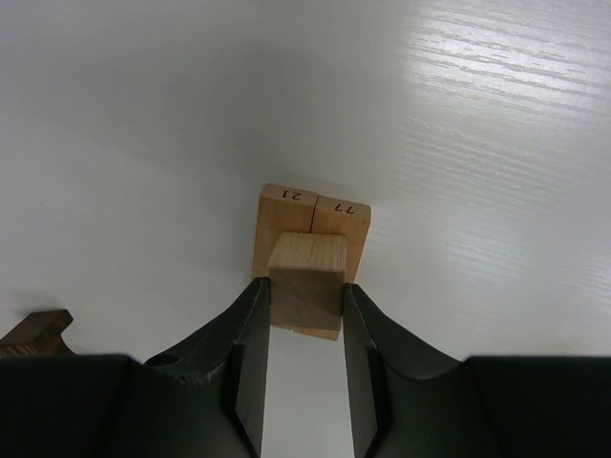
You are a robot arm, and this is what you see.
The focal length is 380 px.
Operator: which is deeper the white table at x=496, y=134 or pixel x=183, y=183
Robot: pixel x=183, y=183
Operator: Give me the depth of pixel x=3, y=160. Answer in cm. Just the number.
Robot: 18.5
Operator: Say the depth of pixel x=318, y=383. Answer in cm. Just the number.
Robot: 23.7
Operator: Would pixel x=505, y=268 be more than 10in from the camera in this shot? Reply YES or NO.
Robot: NO
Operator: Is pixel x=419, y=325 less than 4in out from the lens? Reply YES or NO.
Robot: NO
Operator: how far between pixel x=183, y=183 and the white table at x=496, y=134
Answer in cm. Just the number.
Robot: 13.9
